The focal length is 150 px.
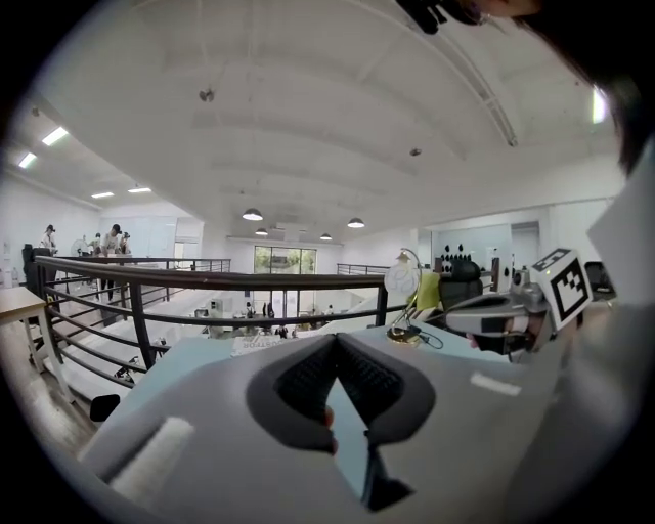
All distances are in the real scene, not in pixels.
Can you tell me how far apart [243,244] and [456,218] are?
705.2cm

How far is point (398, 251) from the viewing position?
457.2cm

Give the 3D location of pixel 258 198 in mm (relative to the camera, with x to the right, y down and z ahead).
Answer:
(-2323, -2037, 4573)

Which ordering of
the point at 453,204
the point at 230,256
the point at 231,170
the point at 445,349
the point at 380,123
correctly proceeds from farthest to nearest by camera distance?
the point at 230,256 → the point at 231,170 → the point at 453,204 → the point at 380,123 → the point at 445,349

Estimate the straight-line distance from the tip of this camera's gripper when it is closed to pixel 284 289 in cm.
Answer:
63.1

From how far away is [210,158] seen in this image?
264.7 cm

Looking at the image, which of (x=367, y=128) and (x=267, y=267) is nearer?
(x=367, y=128)

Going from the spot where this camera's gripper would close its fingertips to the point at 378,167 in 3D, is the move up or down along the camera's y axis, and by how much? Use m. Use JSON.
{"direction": "up", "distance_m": 2.301}

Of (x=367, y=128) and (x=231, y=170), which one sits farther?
(x=231, y=170)

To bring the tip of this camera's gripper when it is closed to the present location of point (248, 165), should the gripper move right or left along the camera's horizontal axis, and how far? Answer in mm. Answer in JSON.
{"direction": "left", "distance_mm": 1989}

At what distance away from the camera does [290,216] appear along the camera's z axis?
19.434 feet

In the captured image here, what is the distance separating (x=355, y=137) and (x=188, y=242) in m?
4.965

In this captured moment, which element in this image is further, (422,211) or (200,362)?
(422,211)

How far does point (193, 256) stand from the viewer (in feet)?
11.498

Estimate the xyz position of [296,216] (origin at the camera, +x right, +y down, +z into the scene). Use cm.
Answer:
(-132.3, -175.2, 595.4)

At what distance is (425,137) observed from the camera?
2.174m

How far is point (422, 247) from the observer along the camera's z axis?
4.516 metres

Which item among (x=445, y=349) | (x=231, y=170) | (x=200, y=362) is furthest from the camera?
(x=231, y=170)

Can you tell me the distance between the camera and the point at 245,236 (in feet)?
18.980

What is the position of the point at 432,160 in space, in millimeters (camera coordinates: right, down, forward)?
(2317, -2250, 2702)

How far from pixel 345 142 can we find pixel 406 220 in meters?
2.661

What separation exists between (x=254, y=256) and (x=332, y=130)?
5309 millimetres

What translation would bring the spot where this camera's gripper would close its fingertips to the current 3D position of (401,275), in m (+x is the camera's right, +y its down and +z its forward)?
(0.250, 0.003, 0.406)

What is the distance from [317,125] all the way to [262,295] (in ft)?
21.342

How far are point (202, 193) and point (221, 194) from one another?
1032 millimetres

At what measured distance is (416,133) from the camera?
2.143m

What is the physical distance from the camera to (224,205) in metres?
4.482
